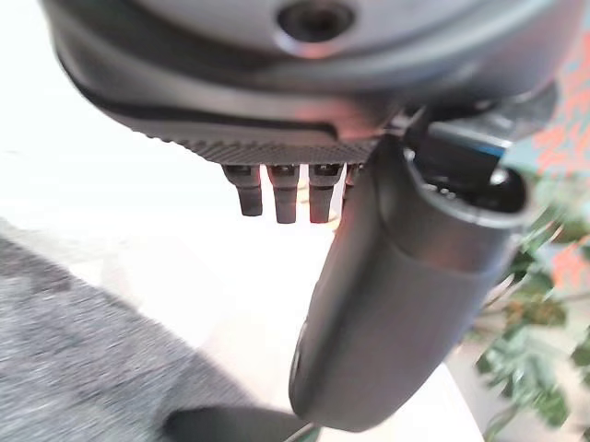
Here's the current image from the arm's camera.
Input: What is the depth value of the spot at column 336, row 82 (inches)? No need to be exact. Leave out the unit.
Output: 2
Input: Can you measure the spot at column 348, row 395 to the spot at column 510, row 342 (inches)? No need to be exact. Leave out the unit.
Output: 41
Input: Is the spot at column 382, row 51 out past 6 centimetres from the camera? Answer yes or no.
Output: No
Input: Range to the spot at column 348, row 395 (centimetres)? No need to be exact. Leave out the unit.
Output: 7
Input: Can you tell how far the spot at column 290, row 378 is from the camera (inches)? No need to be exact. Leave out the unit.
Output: 4
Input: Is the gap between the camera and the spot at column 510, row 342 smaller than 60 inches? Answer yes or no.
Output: Yes
